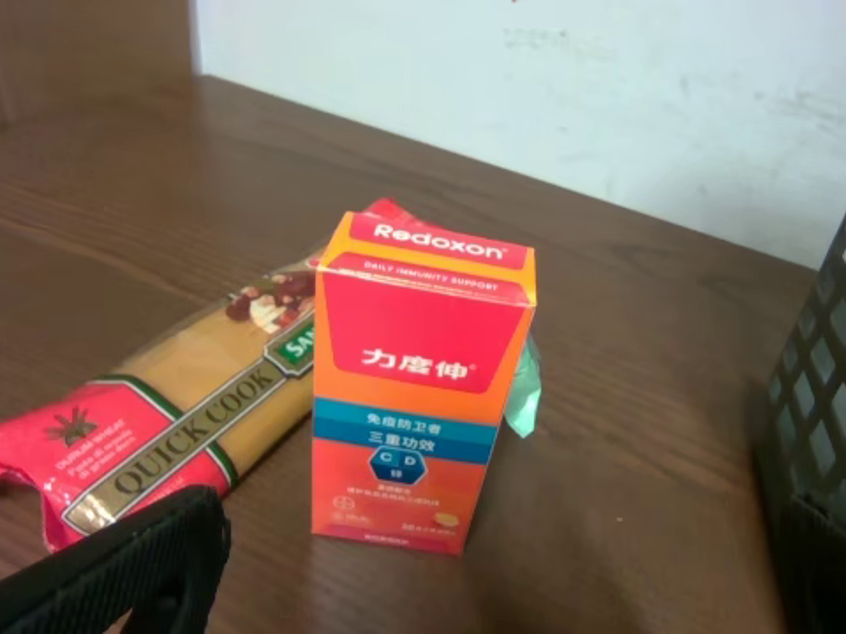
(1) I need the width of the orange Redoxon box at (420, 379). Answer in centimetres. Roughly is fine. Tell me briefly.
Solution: That'd be about 7 cm.
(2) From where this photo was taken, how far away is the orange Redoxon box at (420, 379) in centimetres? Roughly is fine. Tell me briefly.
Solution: Its depth is about 20 cm.
